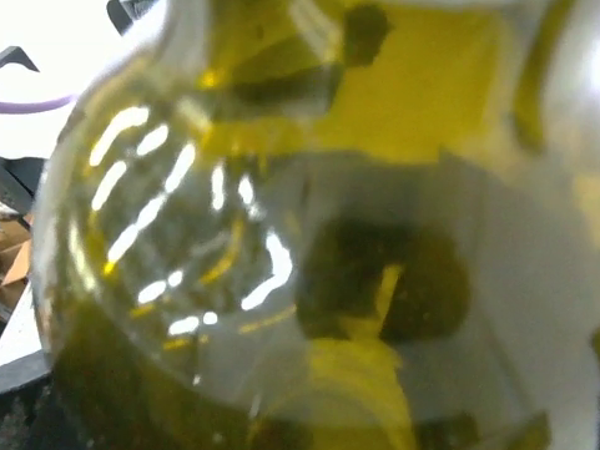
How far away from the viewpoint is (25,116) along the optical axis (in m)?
0.371

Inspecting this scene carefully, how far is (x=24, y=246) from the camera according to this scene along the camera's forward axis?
4.471ft

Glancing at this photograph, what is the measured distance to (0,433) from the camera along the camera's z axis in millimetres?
67

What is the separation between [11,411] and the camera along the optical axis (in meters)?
0.069
